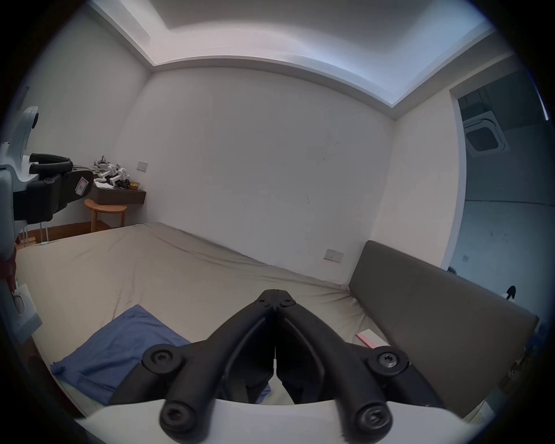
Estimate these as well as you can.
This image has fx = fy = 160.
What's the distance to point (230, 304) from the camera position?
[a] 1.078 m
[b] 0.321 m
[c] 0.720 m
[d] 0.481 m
[c] 0.720 m
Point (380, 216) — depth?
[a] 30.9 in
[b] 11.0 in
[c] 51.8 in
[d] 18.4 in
[c] 51.8 in
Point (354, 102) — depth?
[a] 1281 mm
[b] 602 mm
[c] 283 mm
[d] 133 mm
[a] 1281 mm
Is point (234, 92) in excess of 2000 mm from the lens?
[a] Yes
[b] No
[b] No
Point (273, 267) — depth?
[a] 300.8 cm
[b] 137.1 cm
[b] 137.1 cm
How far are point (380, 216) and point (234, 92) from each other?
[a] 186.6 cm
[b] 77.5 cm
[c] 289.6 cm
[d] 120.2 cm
[a] 186.6 cm
